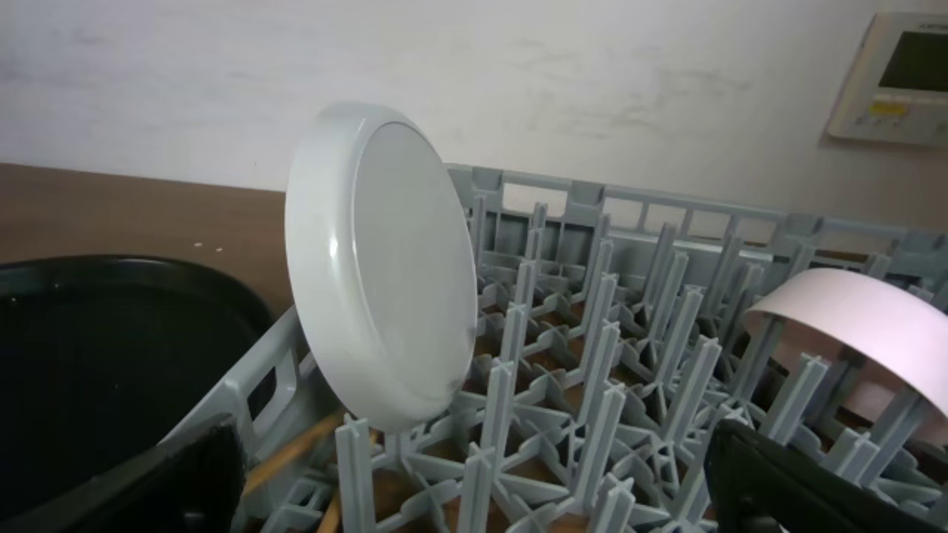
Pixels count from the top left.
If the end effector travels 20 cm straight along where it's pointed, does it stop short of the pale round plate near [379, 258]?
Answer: No.
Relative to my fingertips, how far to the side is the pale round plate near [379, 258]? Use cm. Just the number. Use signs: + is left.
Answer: 4.1
